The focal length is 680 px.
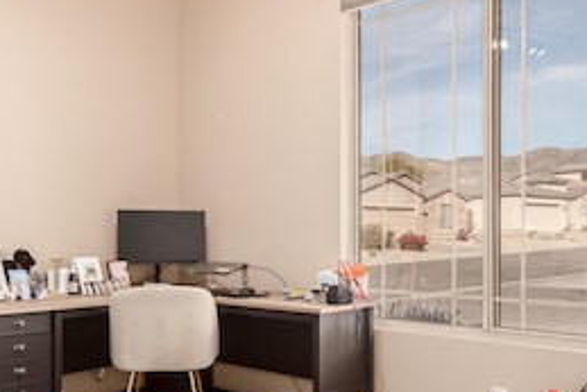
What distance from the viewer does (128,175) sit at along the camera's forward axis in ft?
14.4

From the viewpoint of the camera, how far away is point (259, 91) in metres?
4.29

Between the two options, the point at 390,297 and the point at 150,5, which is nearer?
the point at 390,297

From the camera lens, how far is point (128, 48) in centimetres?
444

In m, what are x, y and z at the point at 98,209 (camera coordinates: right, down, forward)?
(-1.24, 0.09, 4.17)

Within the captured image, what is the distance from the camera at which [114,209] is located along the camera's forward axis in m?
4.28

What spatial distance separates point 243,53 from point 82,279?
1.75 meters

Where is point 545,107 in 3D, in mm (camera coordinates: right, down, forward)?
(1130, -395, 3336)

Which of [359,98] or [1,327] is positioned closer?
[1,327]

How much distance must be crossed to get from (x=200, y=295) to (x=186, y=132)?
1685mm

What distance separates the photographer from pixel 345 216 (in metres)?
3.91

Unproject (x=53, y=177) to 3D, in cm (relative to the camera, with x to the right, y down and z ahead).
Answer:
(-144, -11, 392)

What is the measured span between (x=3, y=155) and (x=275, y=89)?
1652 mm

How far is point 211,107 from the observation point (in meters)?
4.56

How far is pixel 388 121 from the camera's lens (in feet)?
12.7

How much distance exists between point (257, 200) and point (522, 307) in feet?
5.48

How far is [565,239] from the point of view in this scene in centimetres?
324

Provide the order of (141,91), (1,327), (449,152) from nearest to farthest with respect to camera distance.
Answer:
(1,327) → (449,152) → (141,91)

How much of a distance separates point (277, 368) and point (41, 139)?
1.92m

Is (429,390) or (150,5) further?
(150,5)

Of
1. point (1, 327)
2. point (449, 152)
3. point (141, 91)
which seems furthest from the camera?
point (141, 91)

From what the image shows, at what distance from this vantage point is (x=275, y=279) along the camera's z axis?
4.15 metres

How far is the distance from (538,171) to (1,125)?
2792 millimetres
